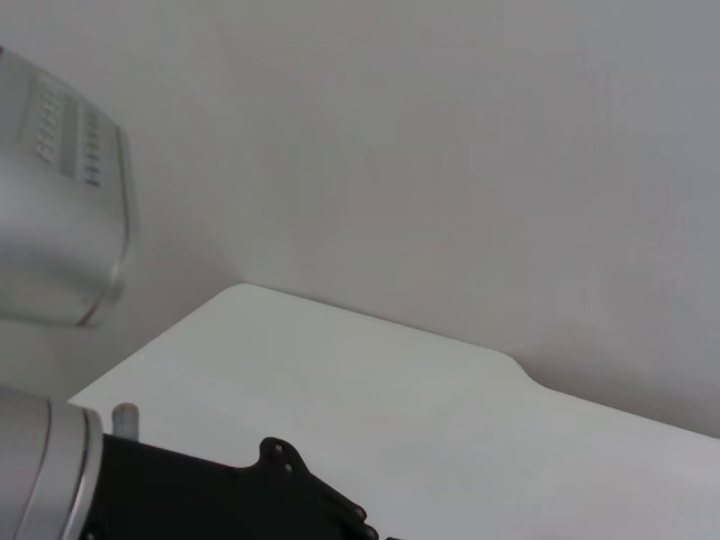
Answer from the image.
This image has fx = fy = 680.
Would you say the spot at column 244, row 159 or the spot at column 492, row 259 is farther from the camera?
spot at column 244, row 159

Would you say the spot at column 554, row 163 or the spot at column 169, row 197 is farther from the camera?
spot at column 169, row 197

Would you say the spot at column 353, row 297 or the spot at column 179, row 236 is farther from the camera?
spot at column 179, row 236

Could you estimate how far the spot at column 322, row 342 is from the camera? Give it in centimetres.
66.1

